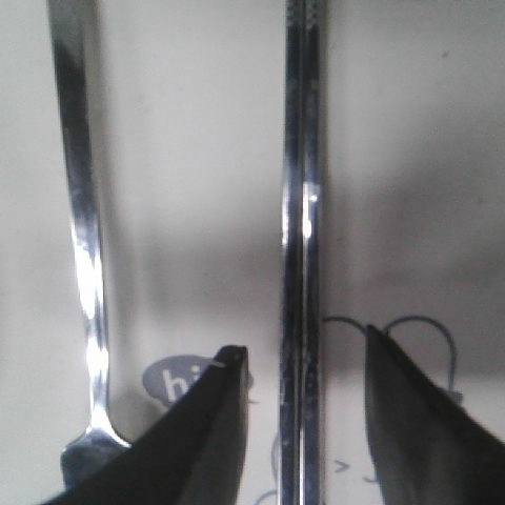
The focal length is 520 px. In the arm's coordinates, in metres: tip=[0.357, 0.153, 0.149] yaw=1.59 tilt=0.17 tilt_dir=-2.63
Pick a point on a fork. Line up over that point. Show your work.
Fork: pixel (100, 444)
Spot straight below the gripper: (319, 336)
Gap right in the picture ≈ -0.059 m
Gap up in the picture ≈ -0.026 m
Picture right, in the arm's axes = (cos(yaw), sin(yaw)) = (cos(1.59), sin(1.59)) = (-0.019, 1.000)
Picture up, in the arm's axes = (-sin(yaw), cos(yaw)) = (-1.000, -0.019)
Move = gap right × picture right + gap up × picture up = -0.059 × (-0.019, 1.000) + (-0.026) × (-1.000, -0.019) = (0.027, -0.059) m
New position = tip + move = (0.357, 0.153) + (0.027, -0.059) = (0.384, 0.094) m
Distance to move = √(0.027² + (-0.059)²) = 0.065 m
Lined up already (within 0.02 m)? 0.065 ≥ 0.02, so no
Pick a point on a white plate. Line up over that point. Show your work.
White plate: pixel (482, 197)
Spot straight below the gripper: (319, 336)
Gap right in the picture ≈ 0.043 m
Gap up in the picture ≈ 0.037 m
Picture right, in the arm's axes = (cos(yaw), sin(yaw)) = (cos(1.59), sin(1.59)) = (-0.019, 1.000)
Picture up, in the arm's axes = (-sin(yaw), cos(yaw)) = (-1.000, -0.019)
Move = gap right × picture right + gap up × picture up = 0.043 × (-0.019, 1.000) + 0.037 × (-1.000, -0.019) = (-0.038, 0.042) m
New position = tip + move = (0.357, 0.153) + (-0.038, 0.042) = (0.319, 0.195) m
Distance to move = √((-0.038)² + 0.042²) = 0.057 m
Lined up already (within 0.02 m)? 0.057 ≥ 0.02, so no
